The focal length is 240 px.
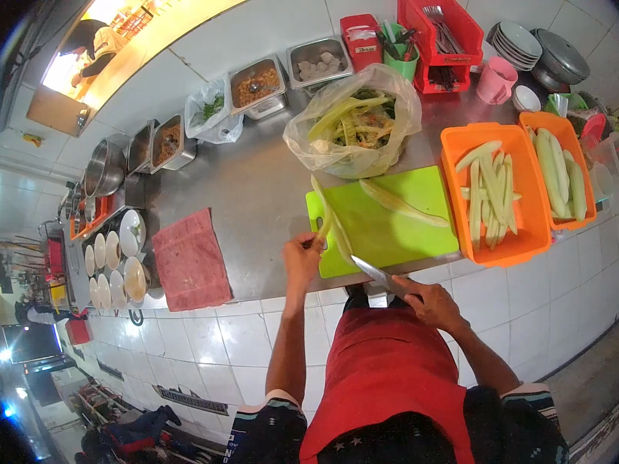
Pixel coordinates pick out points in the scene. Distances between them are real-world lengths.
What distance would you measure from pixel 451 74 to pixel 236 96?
1.983ft

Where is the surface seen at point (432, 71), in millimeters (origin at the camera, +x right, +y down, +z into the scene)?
(302, -411, 446)

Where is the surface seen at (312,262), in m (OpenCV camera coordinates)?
(0.004, 0.054, 0.421)

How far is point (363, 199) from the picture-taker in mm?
518

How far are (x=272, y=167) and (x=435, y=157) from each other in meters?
0.416

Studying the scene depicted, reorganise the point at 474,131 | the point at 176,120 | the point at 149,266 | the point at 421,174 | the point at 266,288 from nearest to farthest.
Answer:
the point at 474,131 < the point at 421,174 < the point at 266,288 < the point at 176,120 < the point at 149,266

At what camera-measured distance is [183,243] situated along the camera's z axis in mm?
662

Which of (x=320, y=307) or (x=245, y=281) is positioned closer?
(x=245, y=281)

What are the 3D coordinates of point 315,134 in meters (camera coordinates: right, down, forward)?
(0.009, -0.200, 0.464)

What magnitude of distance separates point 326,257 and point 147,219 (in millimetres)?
675

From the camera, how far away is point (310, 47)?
55.2 centimetres

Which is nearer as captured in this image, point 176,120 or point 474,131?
point 474,131

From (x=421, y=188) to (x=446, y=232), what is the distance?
116mm

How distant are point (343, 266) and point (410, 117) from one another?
13.51 inches

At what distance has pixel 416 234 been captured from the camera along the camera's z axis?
0.487m

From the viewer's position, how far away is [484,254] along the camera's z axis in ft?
1.438

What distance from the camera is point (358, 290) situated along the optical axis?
4.241 feet

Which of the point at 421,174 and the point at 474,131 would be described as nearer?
the point at 474,131

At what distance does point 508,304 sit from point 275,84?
5.688 ft

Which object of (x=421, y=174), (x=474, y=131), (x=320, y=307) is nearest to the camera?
(x=474, y=131)

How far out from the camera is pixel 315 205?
0.553 meters

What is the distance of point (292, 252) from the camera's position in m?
0.430

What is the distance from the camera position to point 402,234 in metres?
0.498
